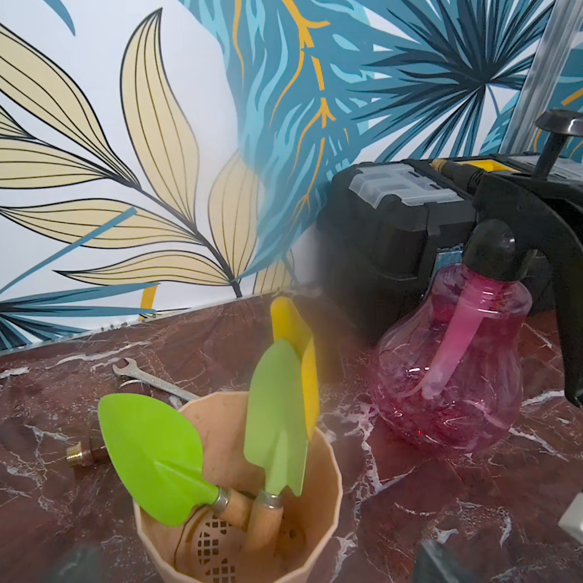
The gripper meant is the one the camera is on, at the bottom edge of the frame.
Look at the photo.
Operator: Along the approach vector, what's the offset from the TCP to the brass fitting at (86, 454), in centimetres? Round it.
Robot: approx. 23 cm
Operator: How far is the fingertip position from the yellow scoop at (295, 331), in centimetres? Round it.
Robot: approx. 17 cm
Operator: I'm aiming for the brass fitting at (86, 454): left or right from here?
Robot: left
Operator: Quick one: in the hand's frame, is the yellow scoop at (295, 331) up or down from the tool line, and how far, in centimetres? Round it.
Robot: down: 2 cm
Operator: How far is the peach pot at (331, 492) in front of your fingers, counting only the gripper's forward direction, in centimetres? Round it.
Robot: approx. 13 cm
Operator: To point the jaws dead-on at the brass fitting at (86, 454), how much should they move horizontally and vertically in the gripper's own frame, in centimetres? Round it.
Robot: left: 17 cm; down: 18 cm
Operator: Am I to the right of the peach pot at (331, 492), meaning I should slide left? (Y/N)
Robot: N
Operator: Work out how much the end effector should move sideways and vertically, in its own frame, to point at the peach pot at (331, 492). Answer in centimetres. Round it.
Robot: right: 5 cm; down: 12 cm
